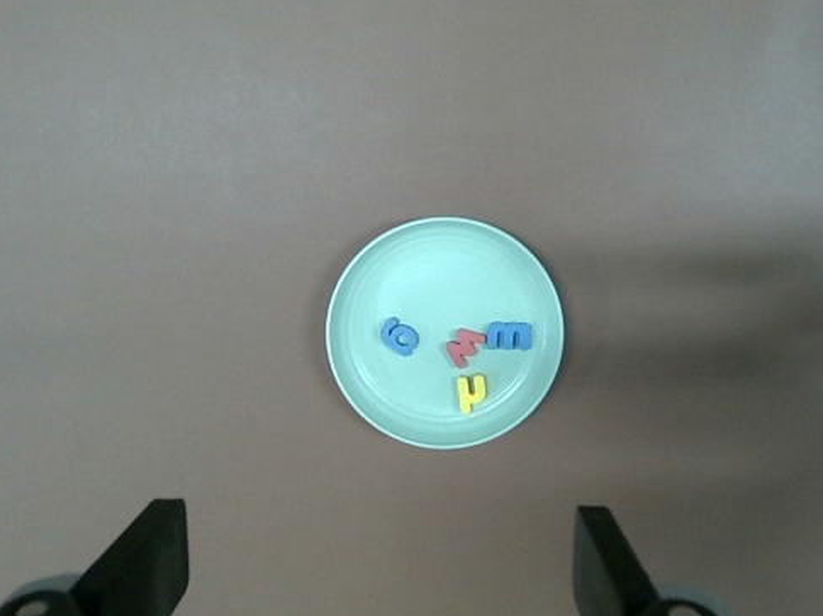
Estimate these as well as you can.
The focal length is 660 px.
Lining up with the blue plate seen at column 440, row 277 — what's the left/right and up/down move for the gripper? Right by 2.3 cm; up by 3.6 cm
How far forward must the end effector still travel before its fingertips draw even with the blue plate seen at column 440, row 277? 40.7 cm
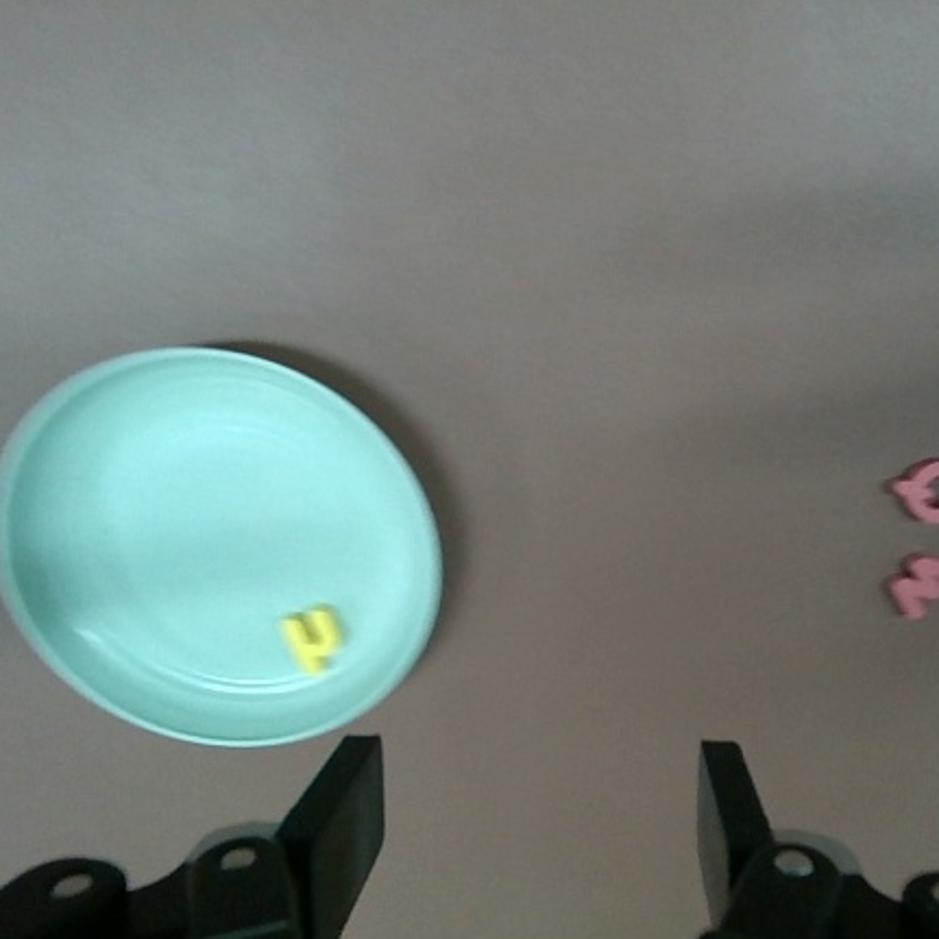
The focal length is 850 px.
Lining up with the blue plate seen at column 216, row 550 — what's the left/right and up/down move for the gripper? Left by 17.3 cm; up by 0.9 cm
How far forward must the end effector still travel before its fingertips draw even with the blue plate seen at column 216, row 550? 24.6 cm
